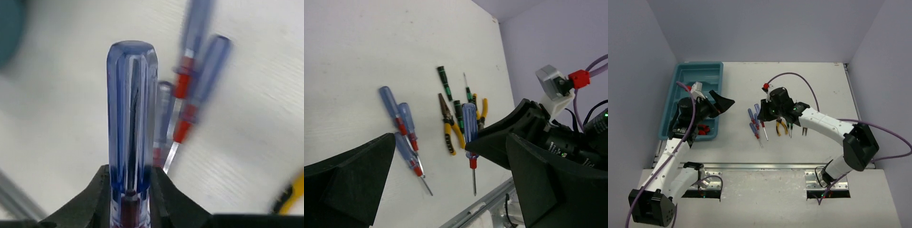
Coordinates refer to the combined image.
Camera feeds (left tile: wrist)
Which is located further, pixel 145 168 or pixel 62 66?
pixel 62 66

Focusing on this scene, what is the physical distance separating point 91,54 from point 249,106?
0.174 m

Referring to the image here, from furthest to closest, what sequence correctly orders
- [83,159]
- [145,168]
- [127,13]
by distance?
[83,159] > [127,13] > [145,168]

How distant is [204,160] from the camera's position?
27.3 centimetres

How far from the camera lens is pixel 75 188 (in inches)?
12.87

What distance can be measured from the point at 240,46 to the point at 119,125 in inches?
7.19

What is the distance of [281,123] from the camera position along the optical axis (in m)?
0.249

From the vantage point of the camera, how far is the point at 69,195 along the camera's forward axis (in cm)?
33.0

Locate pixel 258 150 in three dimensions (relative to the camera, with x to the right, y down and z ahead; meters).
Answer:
(0.095, 0.033, 0.256)

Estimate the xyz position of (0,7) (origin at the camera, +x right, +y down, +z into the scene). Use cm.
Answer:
(-15.3, -10.8, 27.9)

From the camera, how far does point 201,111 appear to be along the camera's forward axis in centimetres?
26.9

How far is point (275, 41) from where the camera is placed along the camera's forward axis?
25.0 cm

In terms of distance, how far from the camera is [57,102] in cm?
33.2

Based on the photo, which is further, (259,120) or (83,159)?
(83,159)

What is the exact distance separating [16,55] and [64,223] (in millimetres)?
335

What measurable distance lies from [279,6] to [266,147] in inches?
4.74

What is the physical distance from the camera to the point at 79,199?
0.308 ft
